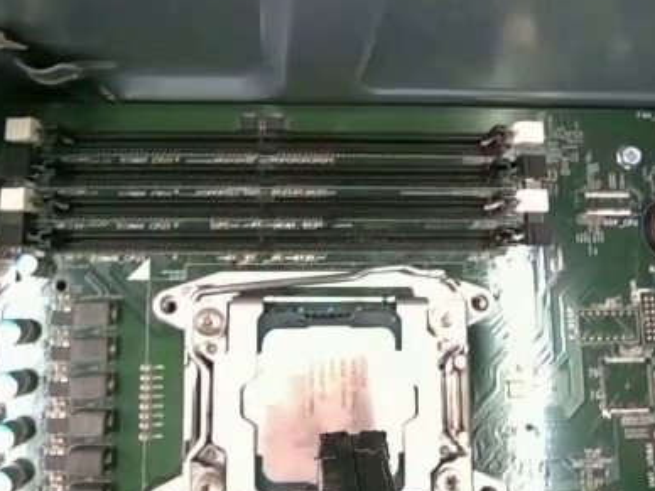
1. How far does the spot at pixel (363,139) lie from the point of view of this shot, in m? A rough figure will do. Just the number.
0.21
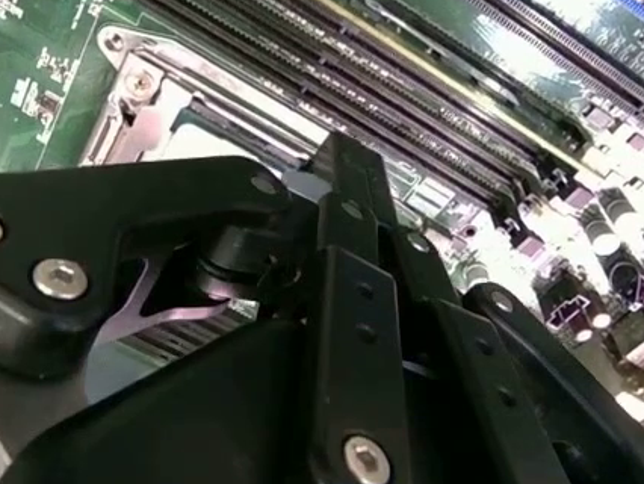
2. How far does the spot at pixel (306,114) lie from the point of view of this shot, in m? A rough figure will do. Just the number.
0.18
